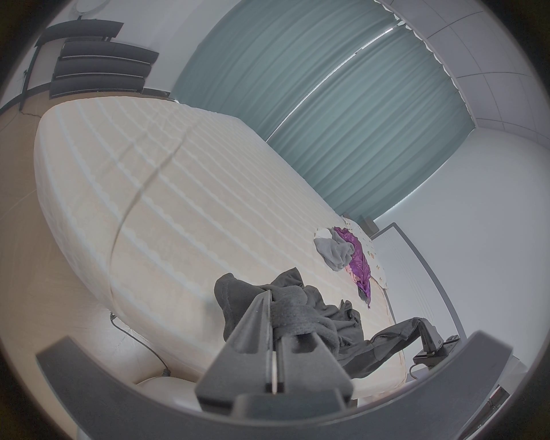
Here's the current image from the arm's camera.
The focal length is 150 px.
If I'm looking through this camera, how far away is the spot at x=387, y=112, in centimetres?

113.6

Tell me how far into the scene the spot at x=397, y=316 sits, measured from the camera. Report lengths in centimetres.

77.8

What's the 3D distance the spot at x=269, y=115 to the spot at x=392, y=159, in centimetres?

151.5

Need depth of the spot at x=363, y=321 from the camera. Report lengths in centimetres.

52.9

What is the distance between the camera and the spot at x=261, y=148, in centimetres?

104.7

